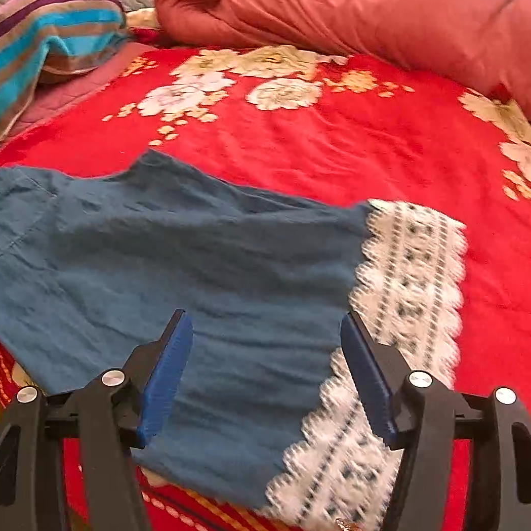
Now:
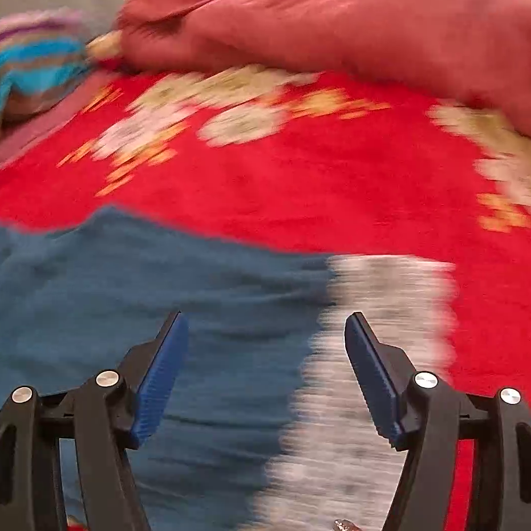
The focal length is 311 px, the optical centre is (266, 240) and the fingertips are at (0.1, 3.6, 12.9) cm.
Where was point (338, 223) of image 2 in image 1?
[375, 181]
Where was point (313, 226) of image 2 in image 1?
[351, 181]
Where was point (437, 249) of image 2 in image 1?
[461, 211]
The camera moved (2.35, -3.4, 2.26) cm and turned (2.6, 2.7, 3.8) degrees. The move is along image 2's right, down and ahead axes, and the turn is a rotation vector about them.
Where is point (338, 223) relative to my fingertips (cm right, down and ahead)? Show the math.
Same point in image 1: (375, 181)
Lens distortion: too large to triangulate
Depth ≈ 25.3 cm
Right of the camera ≈ 6.0 cm
Down from the camera ≈ -1.3 cm
From the fingertips = (right, down, depth) − fingertips = (6.0, -1.3, 25.3) − (0.1, 3.6, 12.9) = (5.9, -4.9, 12.4) cm
Would closing now pinch that exact spot? no
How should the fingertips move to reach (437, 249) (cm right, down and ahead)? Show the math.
Same point in image 1: (461, 211)
Lens distortion: too large to triangulate
Depth ≈ 21.0 cm
Right of the camera ≈ 12.9 cm
Down from the camera ≈ 0.7 cm
From the fingertips = (right, down, depth) − fingertips = (12.9, 0.7, 21.0) − (0.1, 3.6, 12.9) = (12.8, -2.9, 8.1) cm
Would closing now pinch that exact spot? no
